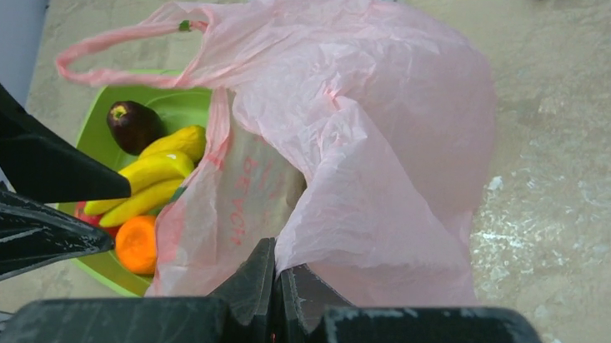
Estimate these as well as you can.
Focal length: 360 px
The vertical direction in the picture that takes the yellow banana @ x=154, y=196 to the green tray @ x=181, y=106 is up.
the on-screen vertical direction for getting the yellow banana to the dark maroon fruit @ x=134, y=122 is up
